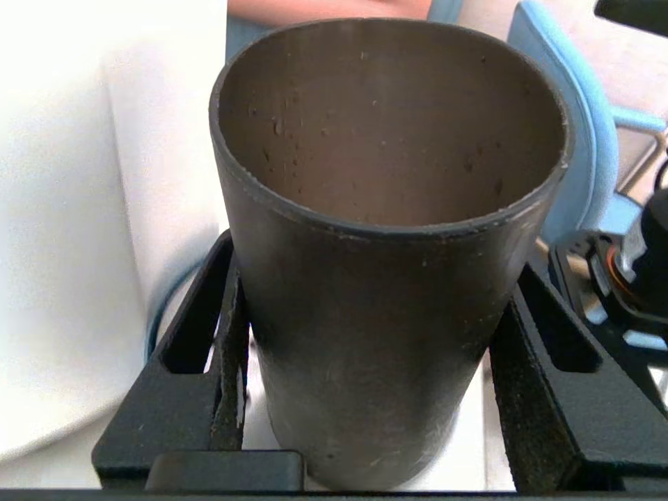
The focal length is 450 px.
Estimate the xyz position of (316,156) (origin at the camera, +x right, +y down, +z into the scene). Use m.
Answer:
(-0.006, -0.033, 0.158)

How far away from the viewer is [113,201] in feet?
0.393

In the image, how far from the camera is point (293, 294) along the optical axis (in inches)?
3.96

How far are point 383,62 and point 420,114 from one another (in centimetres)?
2.0

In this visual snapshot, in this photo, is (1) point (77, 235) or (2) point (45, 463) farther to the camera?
(2) point (45, 463)

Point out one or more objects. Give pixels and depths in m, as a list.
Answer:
- cup (390, 131): 0.157 m

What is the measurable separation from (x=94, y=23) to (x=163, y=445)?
0.286 ft

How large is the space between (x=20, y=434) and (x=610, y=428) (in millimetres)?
175

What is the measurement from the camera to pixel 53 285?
4.71 inches

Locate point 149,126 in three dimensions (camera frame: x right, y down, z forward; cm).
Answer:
(-5.2, -3.5, 12.7)

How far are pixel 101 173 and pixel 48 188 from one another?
0.043 ft

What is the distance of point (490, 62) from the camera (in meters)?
0.126

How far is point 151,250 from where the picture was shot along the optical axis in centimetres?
15.2

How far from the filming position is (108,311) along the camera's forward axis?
14.2 centimetres

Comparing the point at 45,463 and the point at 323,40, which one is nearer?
the point at 323,40

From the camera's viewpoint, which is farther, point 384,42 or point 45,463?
point 45,463

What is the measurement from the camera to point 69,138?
0.328ft

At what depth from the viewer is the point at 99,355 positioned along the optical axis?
0.496ft
